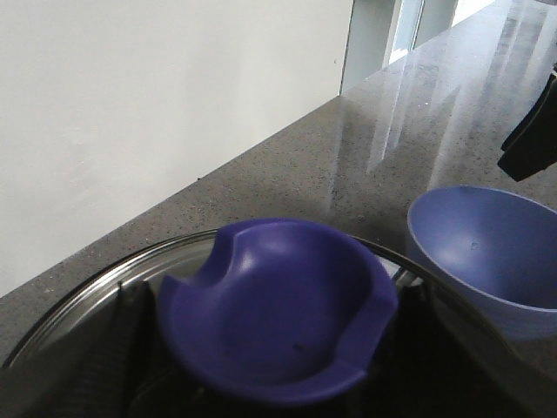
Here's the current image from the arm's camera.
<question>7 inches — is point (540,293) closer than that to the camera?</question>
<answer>no</answer>
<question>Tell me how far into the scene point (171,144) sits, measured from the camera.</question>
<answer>17.4 inches</answer>
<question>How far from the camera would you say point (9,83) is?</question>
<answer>11.4 inches</answer>
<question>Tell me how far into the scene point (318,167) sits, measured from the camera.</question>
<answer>21.2 inches</answer>
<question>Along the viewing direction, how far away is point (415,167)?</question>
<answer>21.9 inches</answer>
